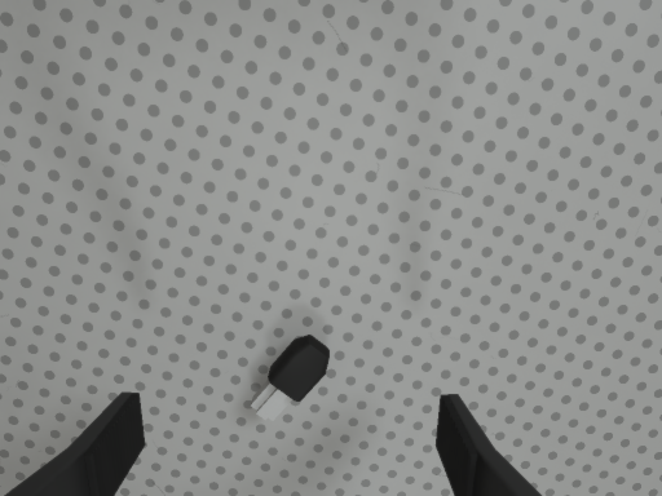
(1) How far apart are the surface at (574, 434) and the plug seen at (291, 376) in real space, point to point in centimeters?
Solution: 13.2 centimetres
(2) The surface at (574, 434) and the surface at (281, 213): which of them is farther from the lens?
Solution: The surface at (574, 434)
(3) Estimate the distance from the camera to the plug seen at (291, 376). (Unit: centimeters)
Solution: 15.1 centimetres
(4) Camera distance of the surface at (304, 429) in centimeters?
Solution: 17.2 centimetres
(5) What's the length of the vector from the surface at (373, 231) to the surface at (257, 167) in centimeters?
Solution: 5.1 centimetres
